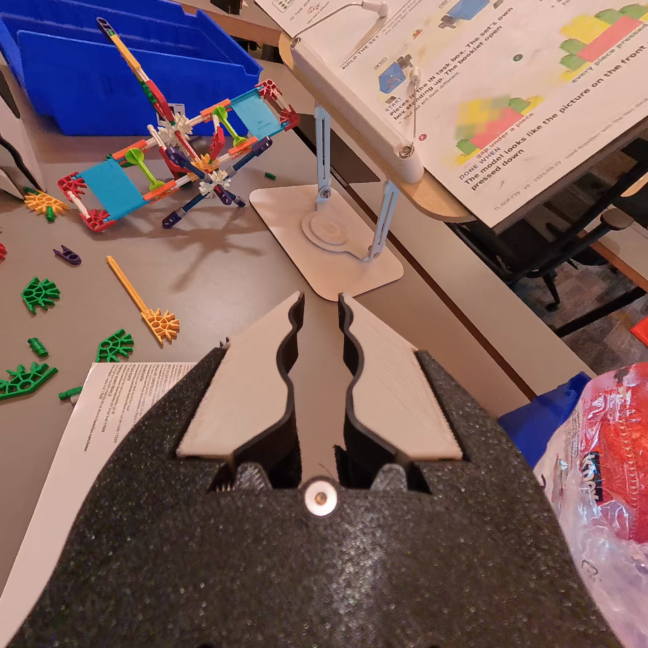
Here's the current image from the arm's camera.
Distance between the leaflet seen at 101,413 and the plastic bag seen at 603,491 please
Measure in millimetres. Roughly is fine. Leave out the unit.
418
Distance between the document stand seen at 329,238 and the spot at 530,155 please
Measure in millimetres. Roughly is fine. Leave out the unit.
243
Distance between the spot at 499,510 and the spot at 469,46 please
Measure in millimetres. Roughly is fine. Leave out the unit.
337
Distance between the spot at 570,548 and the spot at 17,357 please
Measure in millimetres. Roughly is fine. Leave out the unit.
422
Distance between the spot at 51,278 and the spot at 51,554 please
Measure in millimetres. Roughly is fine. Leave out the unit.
223
